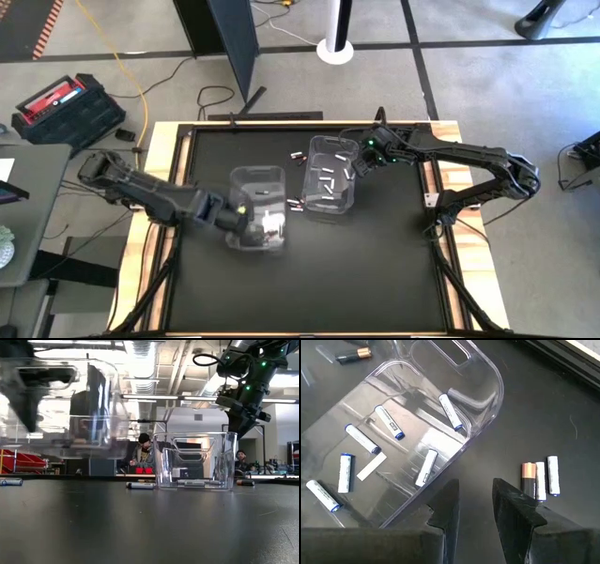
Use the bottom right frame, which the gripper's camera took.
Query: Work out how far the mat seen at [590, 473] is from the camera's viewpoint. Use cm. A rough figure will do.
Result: 22 centimetres
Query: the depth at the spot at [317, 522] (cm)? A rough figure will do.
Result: 23 centimetres
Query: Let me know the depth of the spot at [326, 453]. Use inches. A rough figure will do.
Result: 9 inches
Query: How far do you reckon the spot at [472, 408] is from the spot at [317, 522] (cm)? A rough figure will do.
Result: 22 centimetres
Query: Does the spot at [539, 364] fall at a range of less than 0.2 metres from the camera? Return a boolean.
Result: false
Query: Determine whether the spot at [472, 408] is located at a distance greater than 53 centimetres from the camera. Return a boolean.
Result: false
